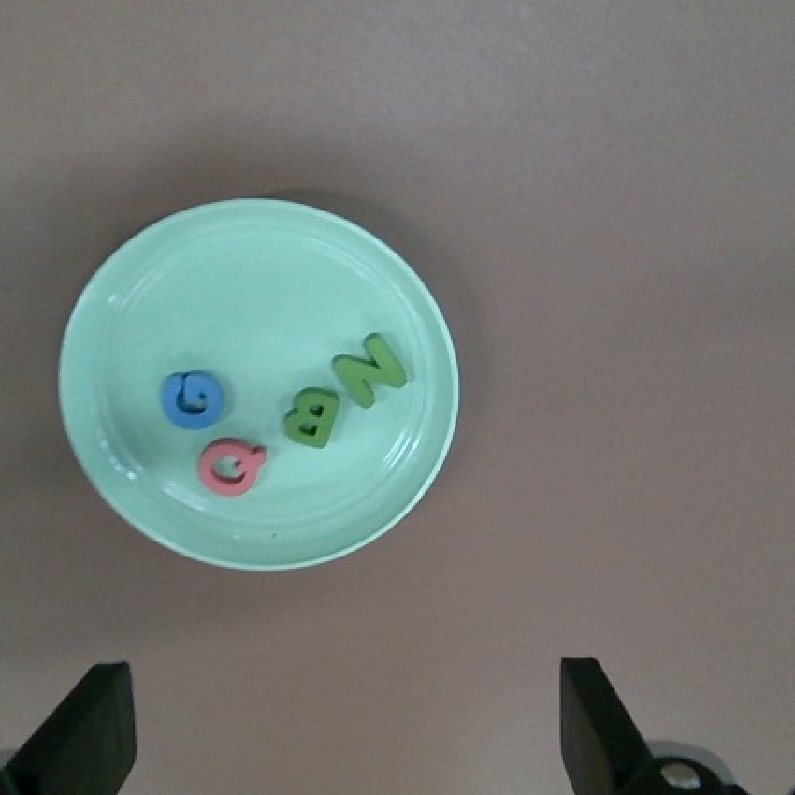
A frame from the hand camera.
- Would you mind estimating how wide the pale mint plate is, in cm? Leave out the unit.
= 19.6
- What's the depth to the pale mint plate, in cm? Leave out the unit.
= 36.7
